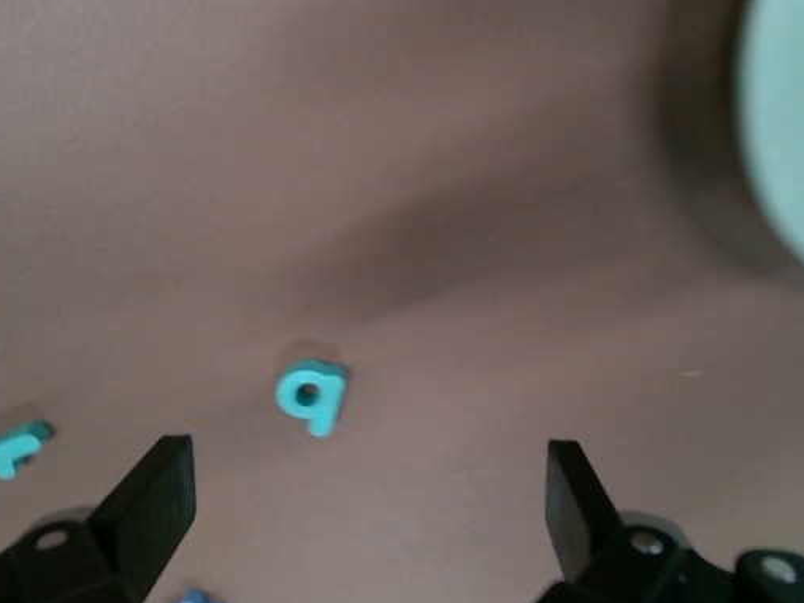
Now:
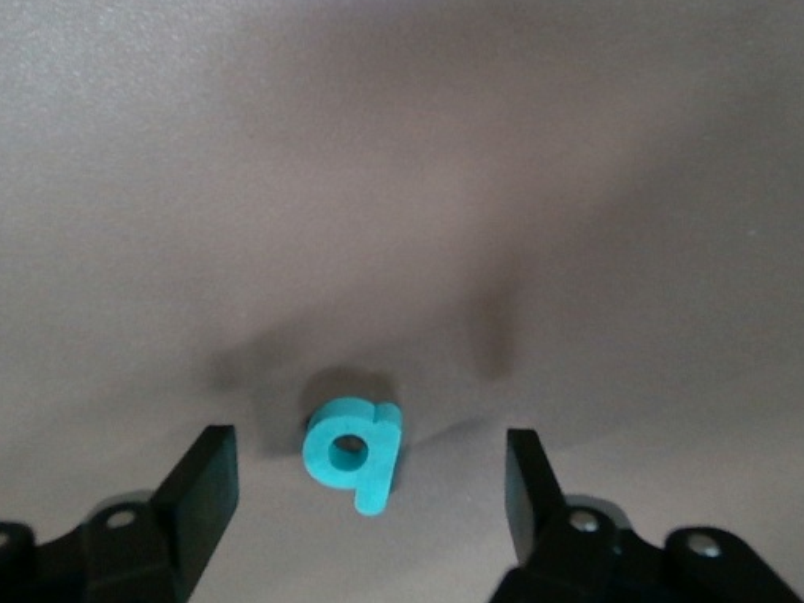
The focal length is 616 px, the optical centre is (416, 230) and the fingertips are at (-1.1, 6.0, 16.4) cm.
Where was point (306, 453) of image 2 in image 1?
[278, 393]
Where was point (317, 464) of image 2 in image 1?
[285, 400]
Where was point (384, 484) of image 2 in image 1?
[331, 417]
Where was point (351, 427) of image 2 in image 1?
[311, 378]
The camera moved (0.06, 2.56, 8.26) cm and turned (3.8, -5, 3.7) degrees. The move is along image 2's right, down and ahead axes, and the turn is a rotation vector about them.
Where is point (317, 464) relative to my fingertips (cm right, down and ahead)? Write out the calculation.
Same point in image 1: (285, 400)
Lens distortion: small
Corrected for the turn = (285, 400) rotated by (-3.8, 5, -3.7) degrees = (351, 449)
Disparity in x = 351 - 317 = 34 px
Pixels from centre = 351 - 416 = -65 px
Depth = (focal length × move right - pixels from centre × move ahead) / disparity = (616 × 0.06 - (-65) × 8.26) / 34 = (36.96 - (-536.9)) / 34 = 573.86 / 34 = 16.9 cm
Right of the camera = (x - centre x) × depth / focal length = (317 - 416) × 16.9 / 616 = -2.7 cm
Down from the camera = (y - centre y) × depth / focal length = (464 - 230) × 16.9 / 616 = 6.4 cm
Offset = (right, down, depth) - fingertips = (-2.7, 6.4, 16.9) - (-1.1, 6.0, 16.4) = (-1.6, 0.4, 0.5) cm
Between the fingers? yes
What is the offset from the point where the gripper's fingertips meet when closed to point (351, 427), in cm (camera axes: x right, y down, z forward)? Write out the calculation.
Same point in image 1: (311, 378)
Lens distortion: small
Corrected for the turn = (311, 378) rotated by (-3.8, 5, -3.7) degrees = (375, 425)
Disparity in x = 375 - 351 = 24 px
Pixels from centre = 375 - 416 = -41 px
Depth = (focal length × move right - pixels from centre × move ahead) / disparity = (616 × 0.06 - (-41) × 8.26) / 24 = (36.96 - (-338.66)) / 24 = 375.62 / 24 = 15.7 cm
Right of the camera = (x - centre x) × depth / focal length = (351 - 416) × 15.7 / 616 = -1.7 cm
Down from the camera = (y - centre y) × depth / focal length = (427 - 230) × 15.7 / 616 = 5.0 cm
Offset = (right, down, depth) - fingertips = (-1.7, 5.0, 15.7) - (-1.1, 6.0, 16.4) = (-0.6, -1.0, -0.7) cm
Between the fingers? maybe
